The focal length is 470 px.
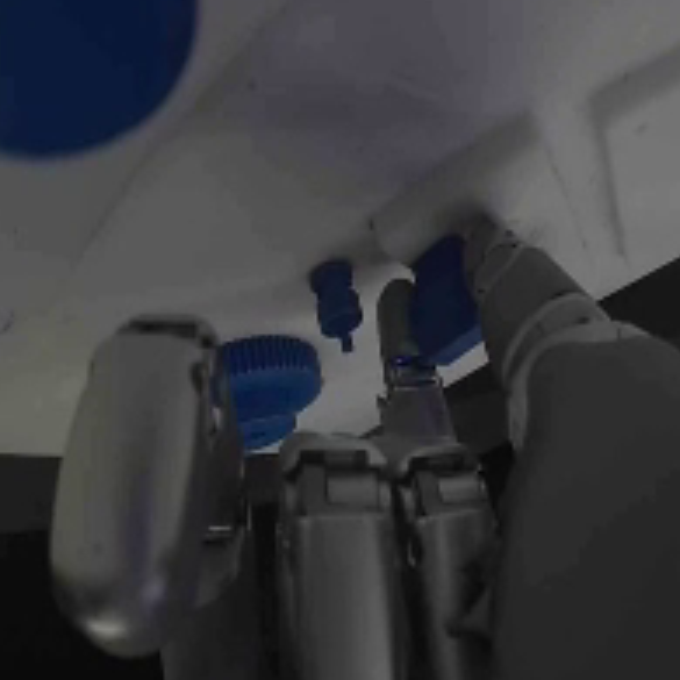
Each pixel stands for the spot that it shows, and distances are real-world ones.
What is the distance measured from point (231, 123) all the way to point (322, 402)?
17.0 centimetres

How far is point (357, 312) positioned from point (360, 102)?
5.9 cm

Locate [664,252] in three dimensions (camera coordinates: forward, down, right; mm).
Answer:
(194, -39, 159)

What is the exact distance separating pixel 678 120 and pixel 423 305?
8.8cm

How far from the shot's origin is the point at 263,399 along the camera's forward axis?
0.592 ft

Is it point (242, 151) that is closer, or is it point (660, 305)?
point (242, 151)

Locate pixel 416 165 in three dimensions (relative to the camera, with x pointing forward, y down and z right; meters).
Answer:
(0.118, -0.036, 0.018)

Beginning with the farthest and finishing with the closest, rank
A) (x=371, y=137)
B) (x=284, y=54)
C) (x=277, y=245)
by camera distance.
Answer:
(x=277, y=245) → (x=371, y=137) → (x=284, y=54)

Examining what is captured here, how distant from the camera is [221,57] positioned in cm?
6.7

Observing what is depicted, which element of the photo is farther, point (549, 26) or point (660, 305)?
point (660, 305)

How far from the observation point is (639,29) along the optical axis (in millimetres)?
85

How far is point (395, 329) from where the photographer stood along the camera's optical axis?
0.478 ft

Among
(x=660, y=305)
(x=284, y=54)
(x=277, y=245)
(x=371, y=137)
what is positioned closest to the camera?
(x=284, y=54)

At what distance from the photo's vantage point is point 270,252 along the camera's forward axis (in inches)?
5.27

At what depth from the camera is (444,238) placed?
135 mm

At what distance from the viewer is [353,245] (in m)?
0.142

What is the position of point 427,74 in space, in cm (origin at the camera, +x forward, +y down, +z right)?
(9.3, -4.5, 1.6)

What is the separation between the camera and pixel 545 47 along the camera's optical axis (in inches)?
3.51

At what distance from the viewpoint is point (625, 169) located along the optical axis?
123 millimetres

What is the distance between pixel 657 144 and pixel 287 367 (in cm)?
13.9

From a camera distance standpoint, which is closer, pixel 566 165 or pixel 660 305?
pixel 566 165

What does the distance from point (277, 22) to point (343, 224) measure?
2.33 inches

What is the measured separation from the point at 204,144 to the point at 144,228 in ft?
0.084
